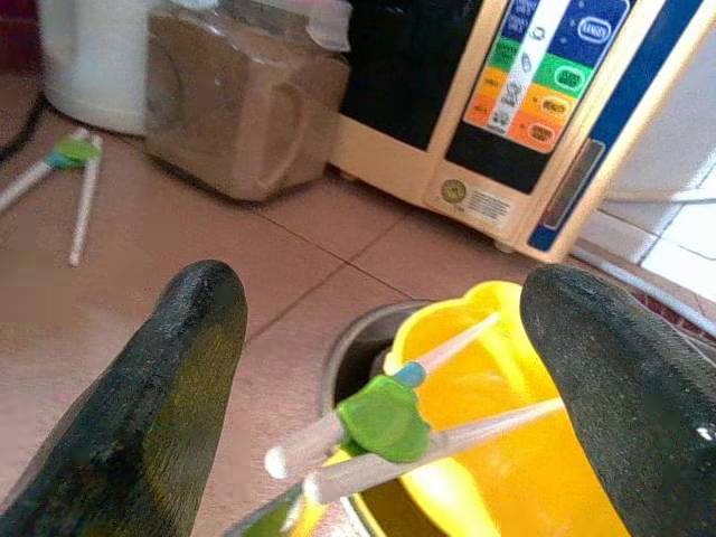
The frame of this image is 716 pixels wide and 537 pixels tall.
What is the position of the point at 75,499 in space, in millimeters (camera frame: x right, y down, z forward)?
(-32, 26, 50)

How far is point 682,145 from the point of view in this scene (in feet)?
1.39

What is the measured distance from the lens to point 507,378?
0.22 m

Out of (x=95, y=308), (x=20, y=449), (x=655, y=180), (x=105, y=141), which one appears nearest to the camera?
(x=20, y=449)

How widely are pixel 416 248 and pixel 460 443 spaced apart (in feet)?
0.75

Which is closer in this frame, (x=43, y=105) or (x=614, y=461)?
(x=614, y=461)

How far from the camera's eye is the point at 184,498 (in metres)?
0.07

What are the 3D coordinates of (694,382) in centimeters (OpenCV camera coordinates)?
(4.6, 1.6, 6.2)

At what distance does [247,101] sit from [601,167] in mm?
243

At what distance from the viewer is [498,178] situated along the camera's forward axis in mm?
341

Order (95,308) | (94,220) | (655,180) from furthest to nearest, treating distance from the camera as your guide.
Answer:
1. (655,180)
2. (94,220)
3. (95,308)

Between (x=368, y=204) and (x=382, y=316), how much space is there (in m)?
0.17

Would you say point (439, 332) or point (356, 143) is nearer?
point (439, 332)

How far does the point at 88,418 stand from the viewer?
0.06 m

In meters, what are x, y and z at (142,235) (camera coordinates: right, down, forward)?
(-0.132, -0.020, 0.269)

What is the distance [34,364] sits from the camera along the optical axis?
0.604 feet

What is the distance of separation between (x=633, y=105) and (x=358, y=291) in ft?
0.71

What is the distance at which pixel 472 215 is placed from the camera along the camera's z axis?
36.1 centimetres

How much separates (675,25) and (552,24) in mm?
68

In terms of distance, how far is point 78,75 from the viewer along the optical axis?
0.33m

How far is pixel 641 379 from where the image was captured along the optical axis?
0.07m

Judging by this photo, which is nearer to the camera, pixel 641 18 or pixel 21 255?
pixel 21 255
